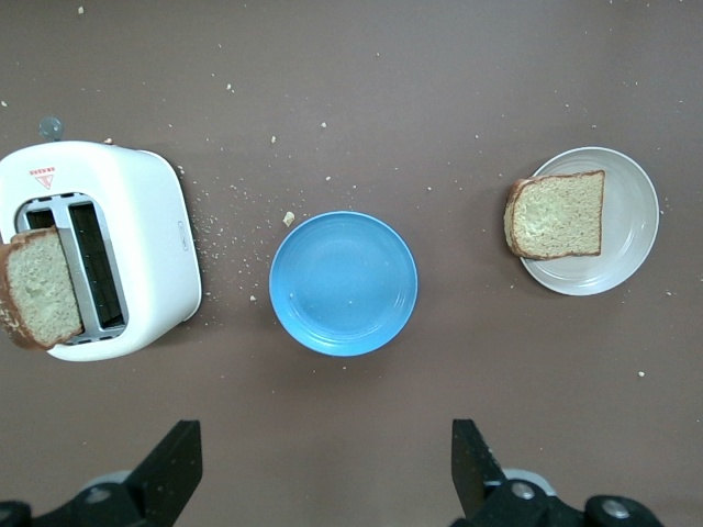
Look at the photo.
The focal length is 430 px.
Operator: To push the toaster at pixel (113, 202) aside, should the gripper travel along the right or left part of the frame?
Robot: Left.
Operator: Going by the picture, should the toaster at pixel (113, 202) be shifted right or left to make it more off-centre?
Robot: Left.
